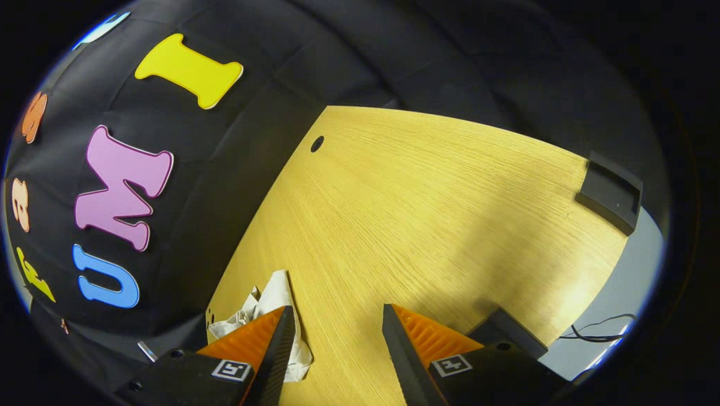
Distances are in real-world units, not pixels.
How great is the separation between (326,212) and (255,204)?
1.259 ft

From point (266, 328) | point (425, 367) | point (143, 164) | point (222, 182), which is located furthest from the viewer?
point (222, 182)

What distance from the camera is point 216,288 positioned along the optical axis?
2.252 feet

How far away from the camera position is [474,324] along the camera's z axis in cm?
14.8

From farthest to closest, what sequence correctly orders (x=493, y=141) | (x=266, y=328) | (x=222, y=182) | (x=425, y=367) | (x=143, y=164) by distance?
(x=222, y=182), (x=143, y=164), (x=493, y=141), (x=266, y=328), (x=425, y=367)

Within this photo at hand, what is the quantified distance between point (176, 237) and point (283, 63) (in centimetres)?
68.1

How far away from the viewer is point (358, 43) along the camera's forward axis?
0.496 m

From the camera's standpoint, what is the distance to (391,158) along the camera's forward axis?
1.095 feet

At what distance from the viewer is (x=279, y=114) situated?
58.5cm

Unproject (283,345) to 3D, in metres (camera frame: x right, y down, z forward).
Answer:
(-0.037, 0.084, 0.089)

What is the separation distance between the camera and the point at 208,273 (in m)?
0.628

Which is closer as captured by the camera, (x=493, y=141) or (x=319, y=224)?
(x=493, y=141)

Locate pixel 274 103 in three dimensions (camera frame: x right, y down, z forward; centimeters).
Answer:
(-23.8, -33.6, 55.9)

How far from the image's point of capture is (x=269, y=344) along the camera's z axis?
0.081 metres

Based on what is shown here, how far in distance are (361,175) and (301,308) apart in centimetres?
27.3

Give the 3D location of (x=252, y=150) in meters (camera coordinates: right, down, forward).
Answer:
(-0.307, -0.177, 0.578)

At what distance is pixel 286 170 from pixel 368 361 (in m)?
0.602

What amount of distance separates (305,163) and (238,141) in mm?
210

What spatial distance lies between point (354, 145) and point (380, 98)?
33.5 cm

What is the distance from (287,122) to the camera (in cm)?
61.4

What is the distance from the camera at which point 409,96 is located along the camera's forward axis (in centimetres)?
59.8

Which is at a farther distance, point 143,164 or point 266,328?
point 143,164
